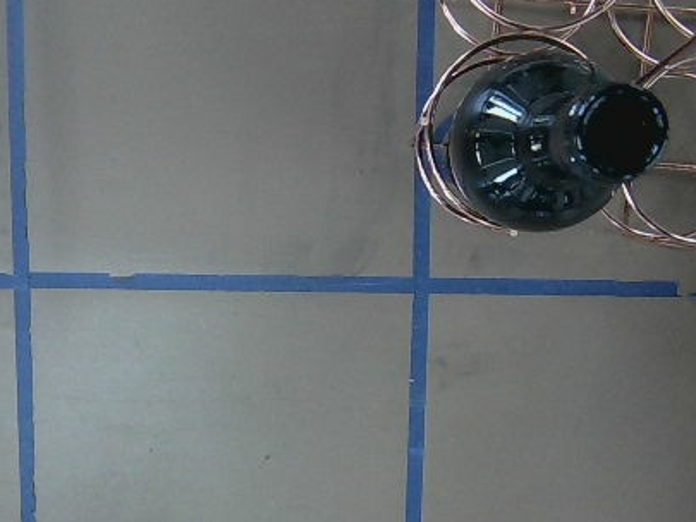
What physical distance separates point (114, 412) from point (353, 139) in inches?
8.87

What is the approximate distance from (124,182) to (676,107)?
0.33 metres

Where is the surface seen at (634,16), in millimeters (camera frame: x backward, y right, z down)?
(-476, 168, -143)

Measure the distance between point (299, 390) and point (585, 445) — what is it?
18.0 centimetres

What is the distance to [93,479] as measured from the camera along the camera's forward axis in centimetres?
50.0

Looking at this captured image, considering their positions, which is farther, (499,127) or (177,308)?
(177,308)

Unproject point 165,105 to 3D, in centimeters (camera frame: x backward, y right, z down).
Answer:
(-48.4, -10.9, -9.3)

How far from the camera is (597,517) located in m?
0.49

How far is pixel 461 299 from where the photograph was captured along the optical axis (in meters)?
0.49

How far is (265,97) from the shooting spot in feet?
1.58

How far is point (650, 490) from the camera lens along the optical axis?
492mm

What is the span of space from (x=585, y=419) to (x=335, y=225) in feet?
0.64

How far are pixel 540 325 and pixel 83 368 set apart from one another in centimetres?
28.4

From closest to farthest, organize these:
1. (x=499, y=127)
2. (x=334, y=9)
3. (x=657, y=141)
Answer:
(x=657, y=141)
(x=499, y=127)
(x=334, y=9)

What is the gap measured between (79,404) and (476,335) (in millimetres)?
251

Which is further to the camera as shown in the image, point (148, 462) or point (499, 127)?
point (148, 462)

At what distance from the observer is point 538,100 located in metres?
0.30

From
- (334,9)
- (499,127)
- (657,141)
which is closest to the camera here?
(657,141)

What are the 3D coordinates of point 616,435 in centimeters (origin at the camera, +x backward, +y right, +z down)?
(-49.1, 16.6, 10.8)

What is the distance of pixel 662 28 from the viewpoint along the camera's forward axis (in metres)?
0.48

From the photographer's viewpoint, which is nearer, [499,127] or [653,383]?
[499,127]

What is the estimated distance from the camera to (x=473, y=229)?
484 millimetres

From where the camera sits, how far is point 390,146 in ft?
1.58
